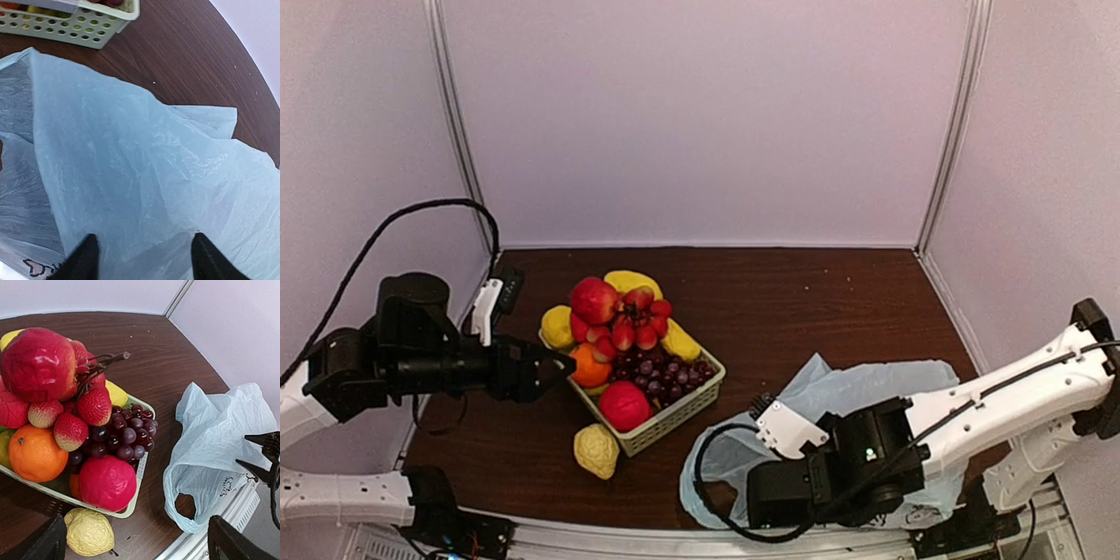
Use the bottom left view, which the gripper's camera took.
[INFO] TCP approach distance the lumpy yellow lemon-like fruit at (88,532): 8 cm
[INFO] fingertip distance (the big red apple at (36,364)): 13 cm
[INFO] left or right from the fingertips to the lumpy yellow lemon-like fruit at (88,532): Left
